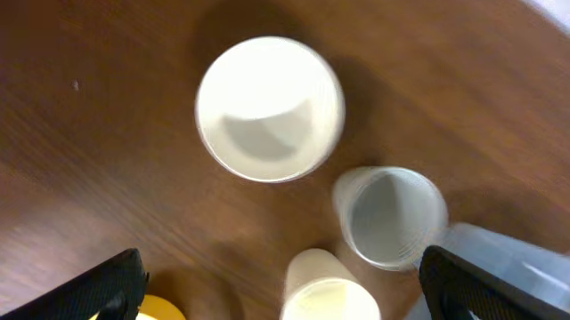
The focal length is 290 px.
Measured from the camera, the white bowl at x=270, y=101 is 27.9 cm away.
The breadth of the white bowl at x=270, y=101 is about 12.1 cm.
